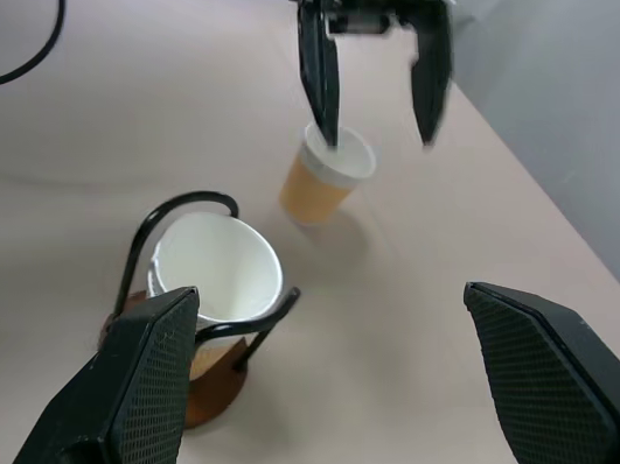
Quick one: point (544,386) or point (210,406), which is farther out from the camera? point (210,406)
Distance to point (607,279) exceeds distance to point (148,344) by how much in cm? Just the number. 66.0
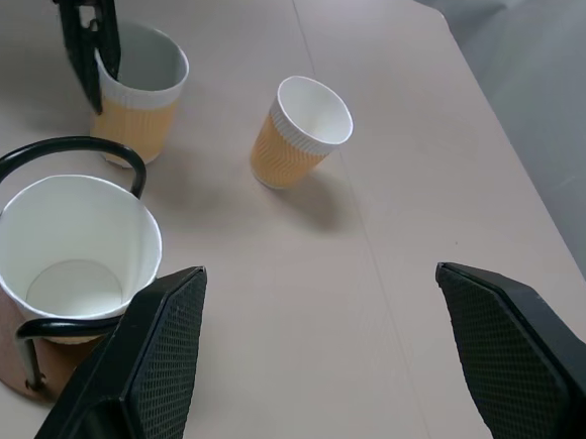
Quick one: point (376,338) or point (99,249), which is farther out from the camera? point (376,338)
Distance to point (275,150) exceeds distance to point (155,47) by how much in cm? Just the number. 5.3
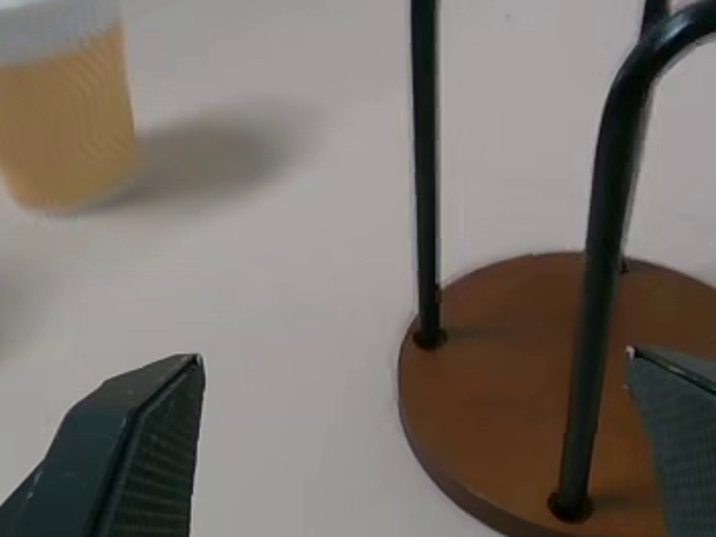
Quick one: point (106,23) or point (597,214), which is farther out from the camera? point (106,23)
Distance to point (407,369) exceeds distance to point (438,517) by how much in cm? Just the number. 2.8
